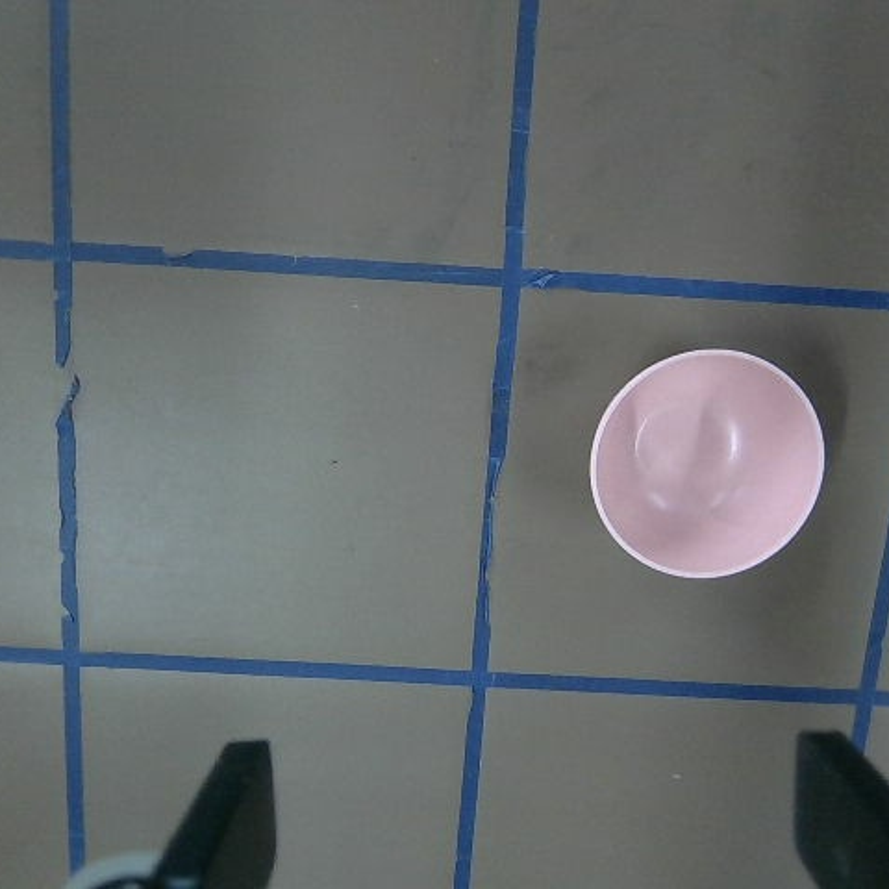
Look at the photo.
Input: What's the left-right separation from the fingertips to the bowl located at (706, 467) (centimetres)? Return JSON. Positive means right.
Output: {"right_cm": 12.2}
Input: Determine the axial distance between the fingertips and the bowl located at (706, 467). In centimetres, please. Return JSON.
Output: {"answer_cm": 33.1}
